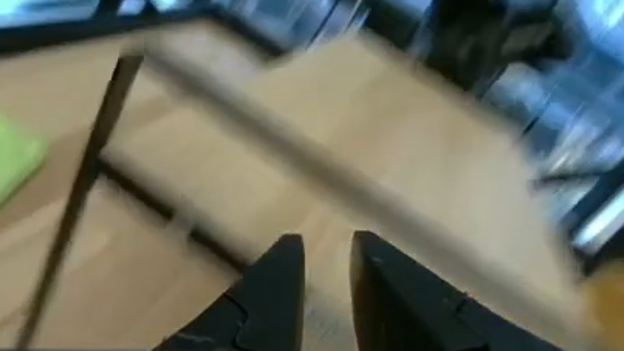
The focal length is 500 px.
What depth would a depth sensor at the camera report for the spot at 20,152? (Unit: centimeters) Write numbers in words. thirty-one centimetres
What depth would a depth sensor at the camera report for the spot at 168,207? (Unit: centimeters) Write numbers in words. fourteen centimetres
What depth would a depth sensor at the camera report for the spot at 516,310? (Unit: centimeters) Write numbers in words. eighteen centimetres
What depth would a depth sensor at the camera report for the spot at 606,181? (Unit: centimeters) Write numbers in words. seventy-five centimetres
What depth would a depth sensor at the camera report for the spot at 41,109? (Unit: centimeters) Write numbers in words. thirty-seven centimetres
